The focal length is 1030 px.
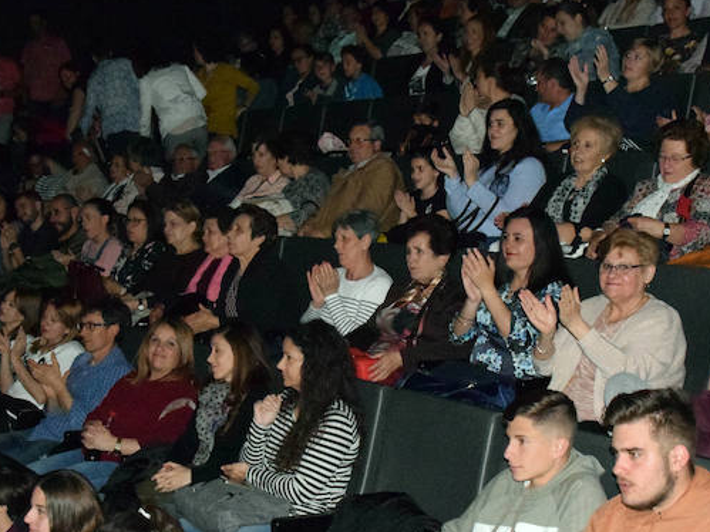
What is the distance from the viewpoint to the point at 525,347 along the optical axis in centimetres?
331

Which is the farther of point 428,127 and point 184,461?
point 428,127

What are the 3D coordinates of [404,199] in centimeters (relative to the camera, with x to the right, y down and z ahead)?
(24, -31, 496)

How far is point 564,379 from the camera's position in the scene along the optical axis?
10.3 ft

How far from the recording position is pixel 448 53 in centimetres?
632

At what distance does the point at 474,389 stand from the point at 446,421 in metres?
0.22

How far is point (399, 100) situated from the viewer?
6.21 metres

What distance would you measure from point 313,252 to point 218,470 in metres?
1.44

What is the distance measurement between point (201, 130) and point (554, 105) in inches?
117

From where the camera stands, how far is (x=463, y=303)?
3.65 meters

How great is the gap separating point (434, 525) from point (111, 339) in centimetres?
214

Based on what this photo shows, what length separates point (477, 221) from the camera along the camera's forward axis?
442cm

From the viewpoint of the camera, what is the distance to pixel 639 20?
619 cm

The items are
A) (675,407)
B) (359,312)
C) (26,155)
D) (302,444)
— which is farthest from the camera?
(26,155)

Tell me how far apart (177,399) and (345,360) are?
984 millimetres

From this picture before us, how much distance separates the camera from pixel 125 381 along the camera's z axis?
160 inches

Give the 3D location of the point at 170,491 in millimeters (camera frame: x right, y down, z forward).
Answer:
(-648, 790, 3531)

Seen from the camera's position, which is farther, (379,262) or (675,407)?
(379,262)

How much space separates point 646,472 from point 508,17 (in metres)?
5.24

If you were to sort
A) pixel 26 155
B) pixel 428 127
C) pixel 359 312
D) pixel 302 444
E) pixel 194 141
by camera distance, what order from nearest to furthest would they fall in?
pixel 302 444 → pixel 359 312 → pixel 428 127 → pixel 194 141 → pixel 26 155

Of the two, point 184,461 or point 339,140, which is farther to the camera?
point 339,140

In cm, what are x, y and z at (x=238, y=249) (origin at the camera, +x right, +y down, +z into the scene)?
(-53, -7, 468)

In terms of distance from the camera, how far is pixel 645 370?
2973 mm
